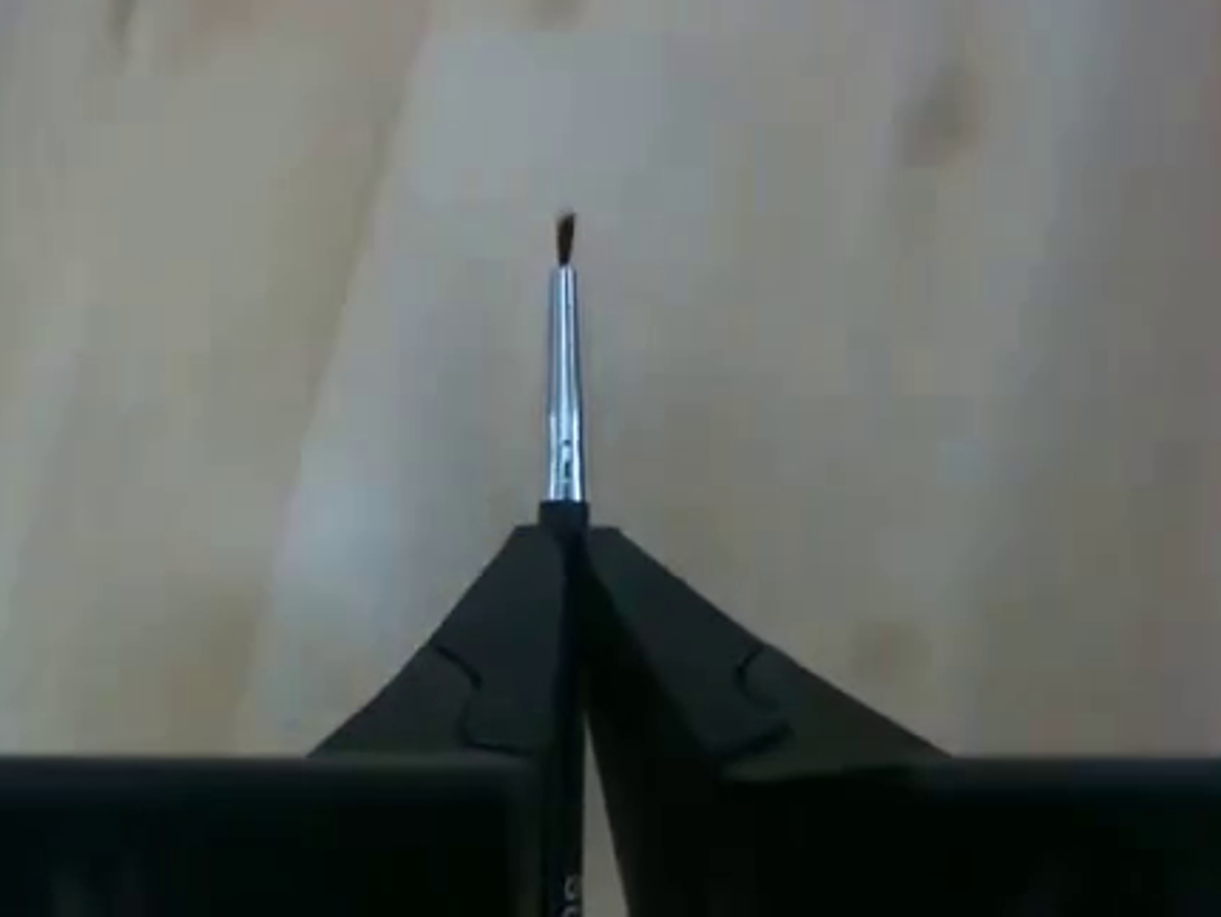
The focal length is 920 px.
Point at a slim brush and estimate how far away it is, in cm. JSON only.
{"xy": [563, 381], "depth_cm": 12.0}
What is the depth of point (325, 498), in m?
0.120
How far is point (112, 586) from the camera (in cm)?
12.0
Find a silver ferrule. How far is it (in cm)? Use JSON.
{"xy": [563, 464], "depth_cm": 11.8}
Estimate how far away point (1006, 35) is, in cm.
12.3
